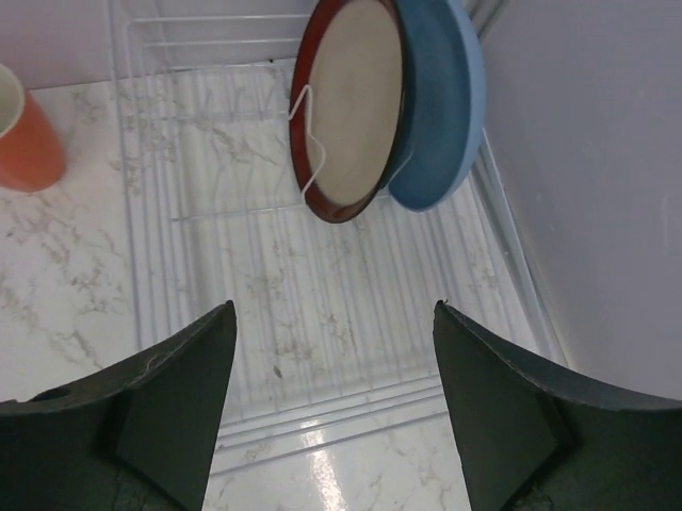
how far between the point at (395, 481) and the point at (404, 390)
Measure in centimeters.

8.4cm or so.

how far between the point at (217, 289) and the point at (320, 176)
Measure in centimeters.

15.0cm or so.

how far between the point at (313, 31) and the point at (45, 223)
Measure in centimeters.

31.3cm or so.

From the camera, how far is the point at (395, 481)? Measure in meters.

The depth is 0.392m.

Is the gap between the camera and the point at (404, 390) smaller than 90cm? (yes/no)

Yes.

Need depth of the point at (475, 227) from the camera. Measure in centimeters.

Approximately 48.1cm.

